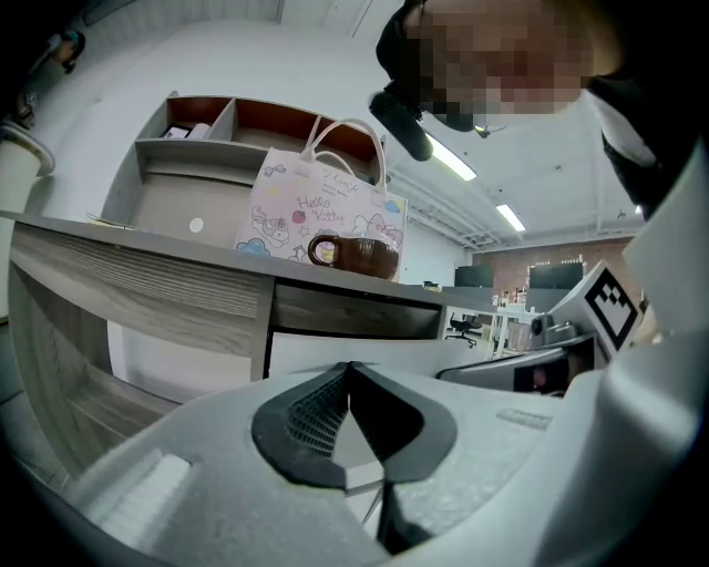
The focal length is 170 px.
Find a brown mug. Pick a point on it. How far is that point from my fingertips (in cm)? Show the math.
Where the fingertips would meet: at (366, 358), depth ≈ 11.0 cm
Brown mug: at (358, 256), depth ≈ 21.3 cm
Forward = object depth − fingertip depth = 21.3 − 11.0 = 10.3 cm
Right of the fingertips ≈ -0.4 cm
Down from the fingertips ≈ -8.6 cm
Distance = √(forward² + right² + down²) = √(10.3² + (-0.4)² + (-8.6)²) = 13.4 cm
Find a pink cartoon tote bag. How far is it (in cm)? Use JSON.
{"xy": [322, 210], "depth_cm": 31.8}
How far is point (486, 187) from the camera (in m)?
2.56
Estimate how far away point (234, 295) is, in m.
0.12
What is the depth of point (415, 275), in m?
4.44
